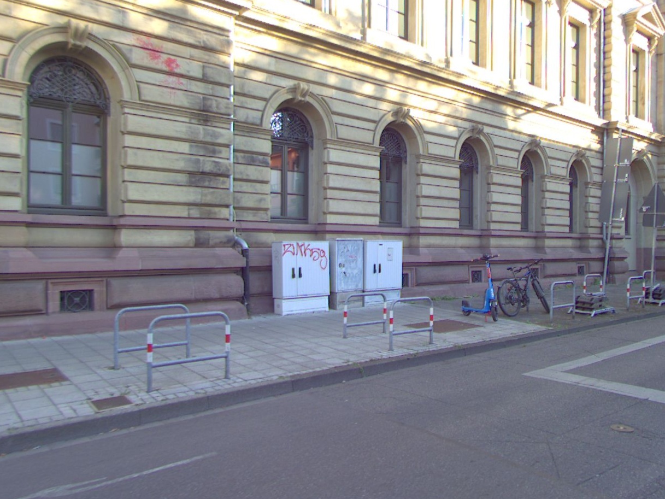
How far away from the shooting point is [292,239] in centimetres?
1169

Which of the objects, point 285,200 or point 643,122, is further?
point 643,122

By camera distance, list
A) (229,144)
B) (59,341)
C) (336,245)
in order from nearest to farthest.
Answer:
1. (59,341)
2. (229,144)
3. (336,245)

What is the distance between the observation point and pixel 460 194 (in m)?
14.6

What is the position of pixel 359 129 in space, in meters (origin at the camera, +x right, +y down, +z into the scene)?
(0.63, -2.65, 12.39)

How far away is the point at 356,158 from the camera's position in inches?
486

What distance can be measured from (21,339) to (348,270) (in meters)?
6.02

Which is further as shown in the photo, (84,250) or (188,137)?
(188,137)

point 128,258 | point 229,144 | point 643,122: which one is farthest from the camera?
point 643,122

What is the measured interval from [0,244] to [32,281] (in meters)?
0.64

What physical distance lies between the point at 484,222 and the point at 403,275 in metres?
3.83

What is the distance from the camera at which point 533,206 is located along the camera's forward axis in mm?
17691

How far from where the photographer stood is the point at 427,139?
13.8m

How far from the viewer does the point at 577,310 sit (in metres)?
10.8

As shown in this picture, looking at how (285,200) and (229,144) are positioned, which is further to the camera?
(285,200)

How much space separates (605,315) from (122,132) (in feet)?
32.4

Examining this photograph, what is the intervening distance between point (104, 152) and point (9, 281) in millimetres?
2555

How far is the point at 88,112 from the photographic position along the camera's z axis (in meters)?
9.13

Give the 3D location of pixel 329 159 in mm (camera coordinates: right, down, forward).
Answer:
(-65, -1899, 11892)

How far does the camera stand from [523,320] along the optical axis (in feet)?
33.1

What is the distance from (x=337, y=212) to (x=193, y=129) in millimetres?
3791

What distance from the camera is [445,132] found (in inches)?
562

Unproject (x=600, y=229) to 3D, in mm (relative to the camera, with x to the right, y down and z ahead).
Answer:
(9968, -728, 19699)
